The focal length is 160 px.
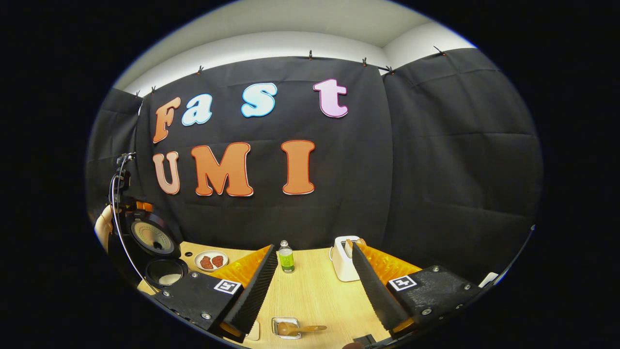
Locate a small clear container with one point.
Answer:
(286, 327)

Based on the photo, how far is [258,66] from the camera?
2.113 feet

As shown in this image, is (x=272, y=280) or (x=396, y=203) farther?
(x=396, y=203)

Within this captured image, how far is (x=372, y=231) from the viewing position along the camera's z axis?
88.0cm

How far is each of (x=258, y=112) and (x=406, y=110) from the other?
801 mm

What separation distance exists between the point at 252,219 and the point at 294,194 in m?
0.28

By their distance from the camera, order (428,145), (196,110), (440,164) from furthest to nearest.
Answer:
1. (196,110)
2. (428,145)
3. (440,164)

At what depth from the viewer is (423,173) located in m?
0.62

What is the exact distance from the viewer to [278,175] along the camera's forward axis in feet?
2.48

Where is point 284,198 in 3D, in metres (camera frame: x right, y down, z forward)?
(-0.138, 0.118, 0.777)

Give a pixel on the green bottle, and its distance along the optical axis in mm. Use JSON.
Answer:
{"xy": [286, 256], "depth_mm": 566}

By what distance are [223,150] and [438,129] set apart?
1.07m

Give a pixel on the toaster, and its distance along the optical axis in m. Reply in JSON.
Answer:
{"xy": [345, 259], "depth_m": 0.475}

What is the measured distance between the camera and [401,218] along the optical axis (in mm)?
745

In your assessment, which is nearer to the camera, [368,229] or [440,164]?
[440,164]

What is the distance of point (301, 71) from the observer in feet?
2.24

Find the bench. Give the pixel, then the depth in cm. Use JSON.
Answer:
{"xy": [315, 291], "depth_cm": 46.2}

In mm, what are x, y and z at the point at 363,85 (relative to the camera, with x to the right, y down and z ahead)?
(314, -638, 738)

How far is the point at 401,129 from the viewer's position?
2.401ft

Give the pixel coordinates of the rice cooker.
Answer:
(162, 256)

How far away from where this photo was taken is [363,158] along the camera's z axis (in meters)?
0.80

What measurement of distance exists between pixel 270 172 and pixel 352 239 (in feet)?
1.75
